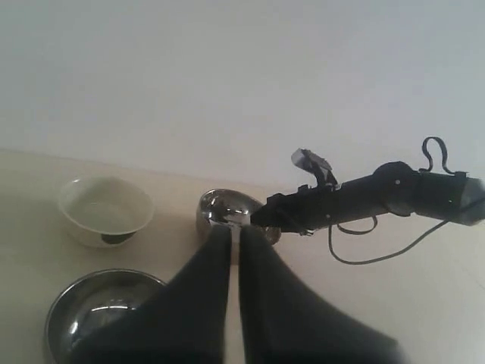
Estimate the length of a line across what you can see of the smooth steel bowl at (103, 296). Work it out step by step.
Real span ≈ 11.1 cm
Edge pixels: (45, 343), (135, 271)
Span in the image = sqrt((135 - 45)^2 + (343 - 271)^2) = 115 px
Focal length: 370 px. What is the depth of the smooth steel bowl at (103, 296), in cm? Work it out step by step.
Depth = focal length * real span / span in the image = 370 * 11.1 / 115 = 35.7 cm
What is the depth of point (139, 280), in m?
0.41
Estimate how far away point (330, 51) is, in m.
0.66
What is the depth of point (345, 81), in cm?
70.6
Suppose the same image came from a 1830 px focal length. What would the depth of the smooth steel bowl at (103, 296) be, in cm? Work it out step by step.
Depth = focal length * real span / span in the image = 1830 * 11.1 / 115 = 176.6 cm
